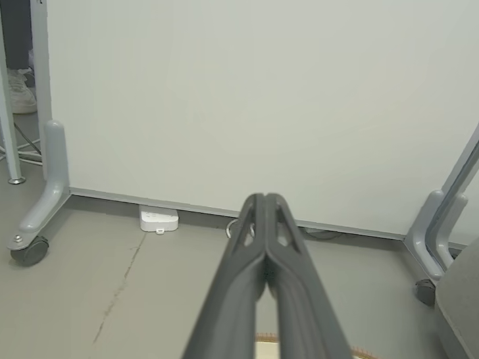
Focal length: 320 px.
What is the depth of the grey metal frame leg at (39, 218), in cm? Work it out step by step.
True span ~ 28.1 cm
Edges: (25, 264), (65, 136)
Span in pixels = sqrt((65 - 25)**2 + (264 - 136)**2) = 134 px
Depth = focal length * true span / span in pixels = 320 * 28.1 / 134 = 67.1 cm
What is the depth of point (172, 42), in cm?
63.0
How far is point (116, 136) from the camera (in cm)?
71.6
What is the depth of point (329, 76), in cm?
68.9
